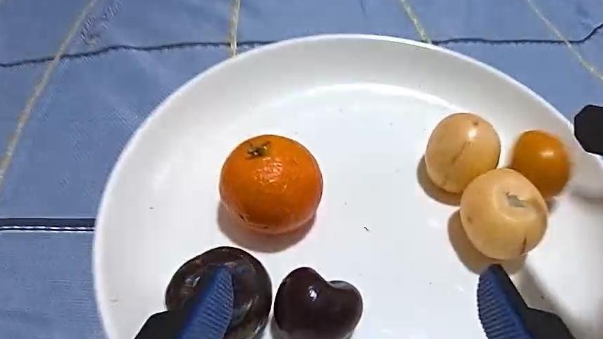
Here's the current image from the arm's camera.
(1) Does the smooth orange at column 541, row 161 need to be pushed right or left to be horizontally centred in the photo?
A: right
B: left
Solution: B
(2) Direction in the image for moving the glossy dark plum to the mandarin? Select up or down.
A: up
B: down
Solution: A
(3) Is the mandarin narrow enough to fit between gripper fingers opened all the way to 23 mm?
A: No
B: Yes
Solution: A
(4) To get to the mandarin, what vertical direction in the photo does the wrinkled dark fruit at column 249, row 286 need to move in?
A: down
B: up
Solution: B
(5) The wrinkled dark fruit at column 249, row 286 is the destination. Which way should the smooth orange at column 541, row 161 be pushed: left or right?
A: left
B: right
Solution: A
